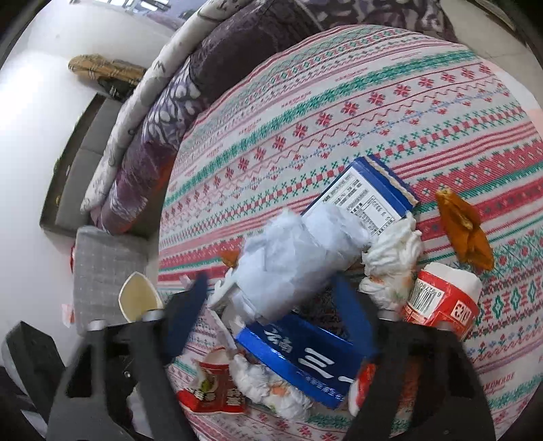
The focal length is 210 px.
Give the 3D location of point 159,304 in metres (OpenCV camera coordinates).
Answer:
(-0.092, 0.068, 0.145)

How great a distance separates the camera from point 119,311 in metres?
0.92

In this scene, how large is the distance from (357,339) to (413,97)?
0.637ft

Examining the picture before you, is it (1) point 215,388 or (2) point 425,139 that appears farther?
(1) point 215,388

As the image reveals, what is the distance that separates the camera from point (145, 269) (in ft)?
3.79

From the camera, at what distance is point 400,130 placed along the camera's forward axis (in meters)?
0.14

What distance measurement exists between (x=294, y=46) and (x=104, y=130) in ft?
6.76

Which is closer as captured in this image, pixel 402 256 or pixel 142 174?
pixel 402 256

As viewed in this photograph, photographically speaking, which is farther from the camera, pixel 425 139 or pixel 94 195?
pixel 94 195

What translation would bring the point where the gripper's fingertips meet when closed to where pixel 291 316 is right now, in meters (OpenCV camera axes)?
(0.012, 0.031, 0.009)

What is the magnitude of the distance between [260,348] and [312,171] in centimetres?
16.2

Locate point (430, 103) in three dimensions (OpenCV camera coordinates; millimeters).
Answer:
(137, -103, 120)

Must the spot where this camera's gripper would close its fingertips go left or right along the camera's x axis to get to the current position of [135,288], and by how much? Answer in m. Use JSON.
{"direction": "left", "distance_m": 0.114}

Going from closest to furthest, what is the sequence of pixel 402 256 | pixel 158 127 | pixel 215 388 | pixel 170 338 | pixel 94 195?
pixel 170 338 < pixel 402 256 < pixel 215 388 < pixel 158 127 < pixel 94 195

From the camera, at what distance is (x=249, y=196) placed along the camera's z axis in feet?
0.78

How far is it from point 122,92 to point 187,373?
2516mm

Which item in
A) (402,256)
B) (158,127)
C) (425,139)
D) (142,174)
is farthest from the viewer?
(142,174)

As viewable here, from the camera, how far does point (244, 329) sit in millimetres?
162

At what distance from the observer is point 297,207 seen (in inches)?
7.60

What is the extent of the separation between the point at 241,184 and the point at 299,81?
6.03 inches

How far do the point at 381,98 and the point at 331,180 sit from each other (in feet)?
0.32

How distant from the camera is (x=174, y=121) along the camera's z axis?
0.43m

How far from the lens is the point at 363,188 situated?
13.7 centimetres

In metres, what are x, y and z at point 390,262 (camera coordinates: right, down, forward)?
(0.067, 0.023, 0.103)

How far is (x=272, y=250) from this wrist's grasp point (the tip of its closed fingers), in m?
0.03

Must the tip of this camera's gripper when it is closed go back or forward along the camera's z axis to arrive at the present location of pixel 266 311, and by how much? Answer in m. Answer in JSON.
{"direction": "back", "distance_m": 0.026}

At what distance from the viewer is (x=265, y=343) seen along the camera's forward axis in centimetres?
14.6
